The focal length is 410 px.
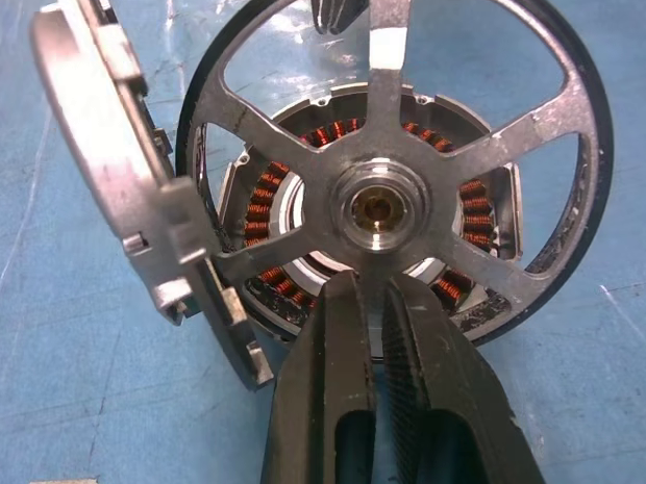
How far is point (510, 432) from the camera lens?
5.6 centimetres

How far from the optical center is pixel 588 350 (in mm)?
124

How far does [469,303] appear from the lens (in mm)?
107

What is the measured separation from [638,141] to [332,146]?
0.135m

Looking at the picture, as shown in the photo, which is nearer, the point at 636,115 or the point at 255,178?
the point at 255,178

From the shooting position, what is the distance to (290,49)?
0.637ft

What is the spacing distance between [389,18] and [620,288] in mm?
117

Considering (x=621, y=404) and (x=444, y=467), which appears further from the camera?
(x=621, y=404)

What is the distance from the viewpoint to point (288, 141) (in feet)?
0.282

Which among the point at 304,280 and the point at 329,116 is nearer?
the point at 304,280

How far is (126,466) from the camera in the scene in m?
0.127

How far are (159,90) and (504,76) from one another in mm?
157

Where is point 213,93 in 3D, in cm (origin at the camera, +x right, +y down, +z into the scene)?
(-2.3, -3.1, 8.5)

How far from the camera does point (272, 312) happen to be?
0.109 metres

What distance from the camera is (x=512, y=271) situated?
89 mm

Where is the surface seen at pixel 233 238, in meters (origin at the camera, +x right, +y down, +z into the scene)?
(-0.027, -0.001, 0.125)

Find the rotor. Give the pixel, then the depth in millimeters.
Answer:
[392,208], 88 millimeters

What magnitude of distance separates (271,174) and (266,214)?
14 mm
